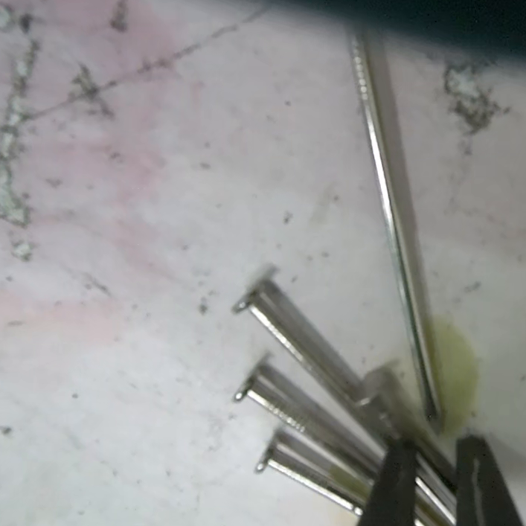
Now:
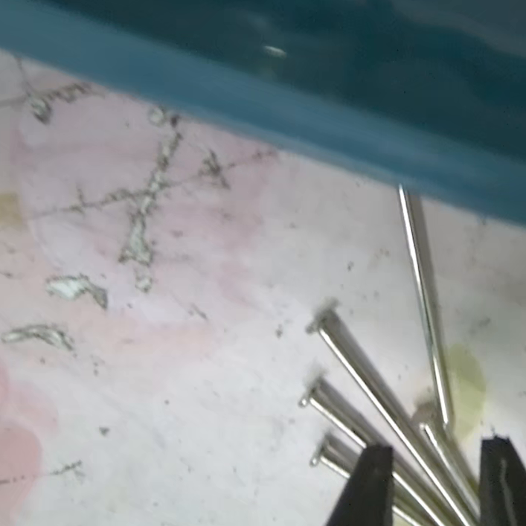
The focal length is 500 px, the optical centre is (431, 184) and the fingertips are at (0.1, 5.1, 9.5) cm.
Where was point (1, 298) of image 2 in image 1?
out of view
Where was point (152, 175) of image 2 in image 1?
[9, 103]
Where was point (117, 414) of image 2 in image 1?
[18, 411]
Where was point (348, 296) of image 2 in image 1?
[288, 258]
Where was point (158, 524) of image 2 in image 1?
out of view
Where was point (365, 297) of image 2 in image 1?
[311, 258]
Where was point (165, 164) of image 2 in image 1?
[23, 86]
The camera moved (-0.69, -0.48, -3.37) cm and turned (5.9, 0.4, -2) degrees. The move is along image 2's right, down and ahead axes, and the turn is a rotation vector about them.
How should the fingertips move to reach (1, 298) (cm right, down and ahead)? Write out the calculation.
Same point in image 1: out of view, so can't triangulate
Depth by eye ≈ 13.5 cm
Right of the camera ≈ -11.6 cm
Down from the camera ≈ 2.9 cm
Offset = (right, down, depth) - fingertips = (-11.6, 2.9, 13.5) - (0.1, 5.1, 9.5) = (-11.7, -2.2, 4.0) cm
Between the fingers? no
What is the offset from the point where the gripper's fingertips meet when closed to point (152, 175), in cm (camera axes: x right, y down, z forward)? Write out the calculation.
Same point in image 1: (9, 103)
Lens distortion: small
Corrected for the turn = (9, 103) rotated by (-5.9, -0.4, 2) degrees = (11, 140)
Parallax in x = 11 - 152 = -141 px
Pixels from centre = 11 - 431 = -420 px
Depth = (focal length * move right - pixels from centre * move ahead) / parallax = (500 * (-0.69) - (-420) * (-3.37)) / (-141) = (-345 - 1415.4) / (-141) = -1760.4 / (-141) = 12.5 cm
Right of the camera = (x - centre x) * depth / focal length = (152 - 431) * 12.5 / 500 = -7.0 cm
Down from the camera = (y - centre y) * depth / focal length = (175 - 184) * 12.5 / 500 = -0.2 cm
Offset = (right, down, depth) - fingertips = (-7.0, -0.2, 12.5) - (0.1, 5.1, 9.5) = (-7.1, -5.3, 3.0) cm
Between the fingers? no
